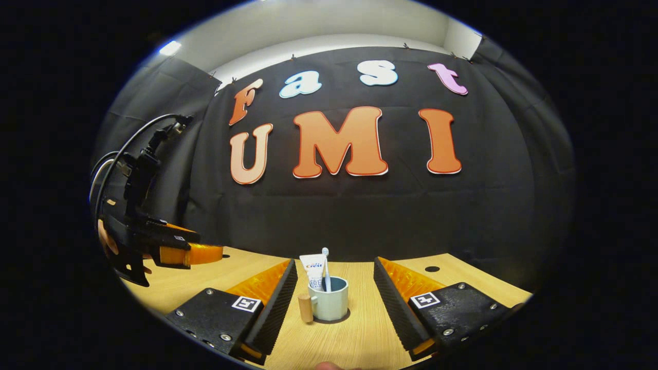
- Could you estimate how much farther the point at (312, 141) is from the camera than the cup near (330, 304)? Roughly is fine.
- 41 cm
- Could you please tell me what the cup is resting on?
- The cup is on the wooden table.
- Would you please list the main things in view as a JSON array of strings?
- ["cup", "toothbrush", "tube", "table", "gripper jaws", "robot arm", "black curtain", "letters"]
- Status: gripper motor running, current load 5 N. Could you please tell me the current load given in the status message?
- The current load is 5 N.
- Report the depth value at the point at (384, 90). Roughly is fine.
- 55 cm
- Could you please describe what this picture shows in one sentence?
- A fisheye view shows a gripper's two jaws on either side of a pale cup holding a toothbrush and a tube on a wooden table, with large letters reading "Fast UMI" on a black curtain behind.
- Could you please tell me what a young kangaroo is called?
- A young kangaroo is called a joey.
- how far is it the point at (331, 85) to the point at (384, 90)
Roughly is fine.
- 25 cm
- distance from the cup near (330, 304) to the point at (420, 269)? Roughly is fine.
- 35 cm
